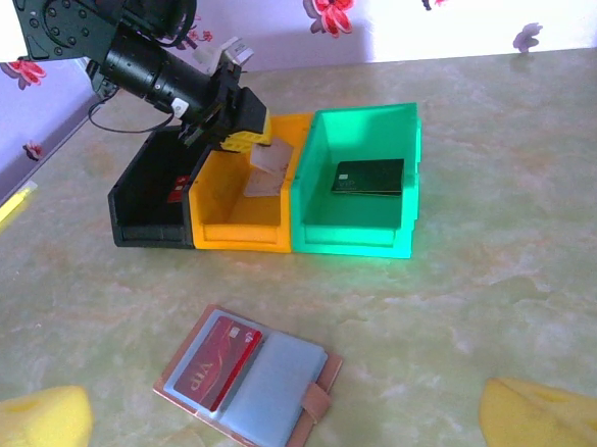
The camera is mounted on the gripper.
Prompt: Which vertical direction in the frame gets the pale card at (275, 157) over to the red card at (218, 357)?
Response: down

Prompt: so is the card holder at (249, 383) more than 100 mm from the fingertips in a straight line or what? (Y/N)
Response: Y.

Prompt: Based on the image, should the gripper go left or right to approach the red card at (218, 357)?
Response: left

